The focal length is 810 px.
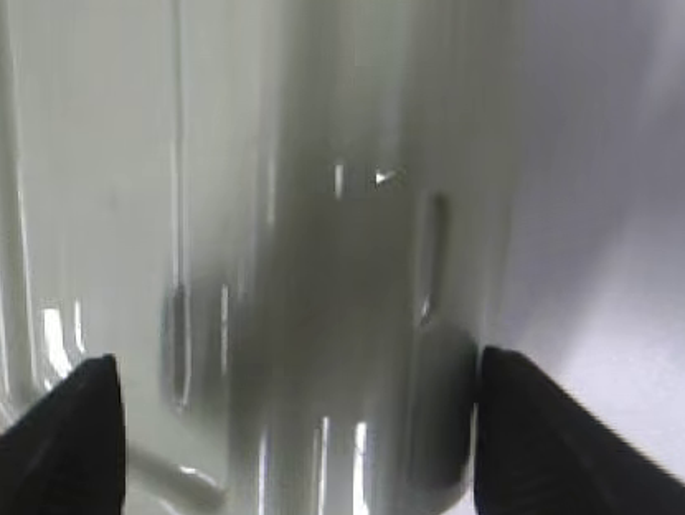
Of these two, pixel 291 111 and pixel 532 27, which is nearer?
pixel 291 111

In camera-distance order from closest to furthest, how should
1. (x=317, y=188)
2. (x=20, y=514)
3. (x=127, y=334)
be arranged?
(x=20, y=514) → (x=317, y=188) → (x=127, y=334)

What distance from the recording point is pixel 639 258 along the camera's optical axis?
0.141 m

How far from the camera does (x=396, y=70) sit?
97mm

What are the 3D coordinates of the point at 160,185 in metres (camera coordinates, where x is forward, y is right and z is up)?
(0.115, -0.026, 0.010)

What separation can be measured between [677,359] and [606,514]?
0.231ft

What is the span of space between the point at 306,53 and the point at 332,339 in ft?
0.120

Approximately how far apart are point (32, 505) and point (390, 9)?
0.220 feet

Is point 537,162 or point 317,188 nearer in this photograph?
point 317,188

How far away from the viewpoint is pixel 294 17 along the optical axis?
9.4cm

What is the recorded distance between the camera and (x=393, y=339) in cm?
10.7

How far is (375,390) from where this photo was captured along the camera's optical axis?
0.355ft

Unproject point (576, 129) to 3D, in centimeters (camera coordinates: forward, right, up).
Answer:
(14.2, 4.0, 2.2)

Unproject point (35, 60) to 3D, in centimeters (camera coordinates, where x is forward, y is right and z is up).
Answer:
(12.8, -4.9, 3.2)

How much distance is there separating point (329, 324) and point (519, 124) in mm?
62

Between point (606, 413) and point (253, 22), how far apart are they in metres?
0.099

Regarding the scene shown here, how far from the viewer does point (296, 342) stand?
10.6cm

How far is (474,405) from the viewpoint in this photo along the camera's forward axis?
121 millimetres

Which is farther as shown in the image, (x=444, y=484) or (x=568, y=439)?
(x=444, y=484)

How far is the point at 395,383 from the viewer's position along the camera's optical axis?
0.109 metres

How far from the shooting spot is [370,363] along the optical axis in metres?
0.107

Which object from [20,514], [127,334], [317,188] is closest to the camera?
[20,514]

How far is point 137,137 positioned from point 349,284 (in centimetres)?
3.9
